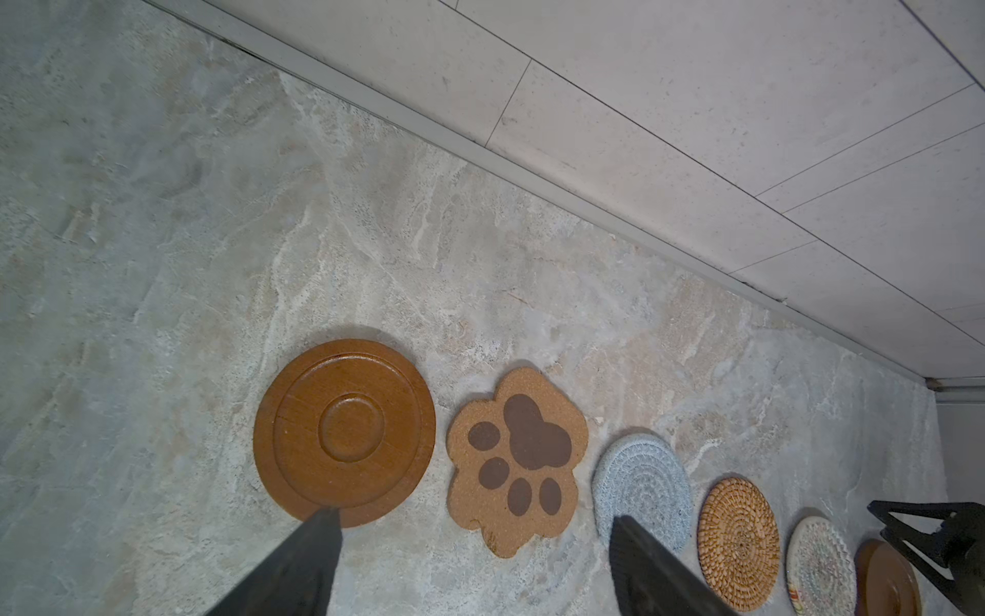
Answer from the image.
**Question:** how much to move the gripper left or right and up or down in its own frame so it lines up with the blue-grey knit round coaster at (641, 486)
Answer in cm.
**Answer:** The gripper should go 14.0 cm to the right and 16.5 cm down.

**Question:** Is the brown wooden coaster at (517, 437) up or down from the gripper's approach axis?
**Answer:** In the gripper's frame, pointing straight at the brown wooden coaster at (517, 437) requires the gripper to move down.

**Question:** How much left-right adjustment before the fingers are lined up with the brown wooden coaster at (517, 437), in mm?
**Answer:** 29 mm to the right or so.

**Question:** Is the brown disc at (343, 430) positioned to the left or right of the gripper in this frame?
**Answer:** Left!

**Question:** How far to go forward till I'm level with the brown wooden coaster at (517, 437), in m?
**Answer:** 0.136 m from the fingertips.

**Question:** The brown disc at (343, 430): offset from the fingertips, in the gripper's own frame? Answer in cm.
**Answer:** In the gripper's own frame, the offset from the fingertips to the brown disc at (343, 430) is 8.8 cm to the left, 7.1 cm down and 10.7 cm forward.

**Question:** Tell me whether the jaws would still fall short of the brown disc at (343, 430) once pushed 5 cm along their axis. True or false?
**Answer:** true

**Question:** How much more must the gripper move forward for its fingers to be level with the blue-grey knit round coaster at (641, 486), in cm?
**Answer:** Roughly 14.3 cm.

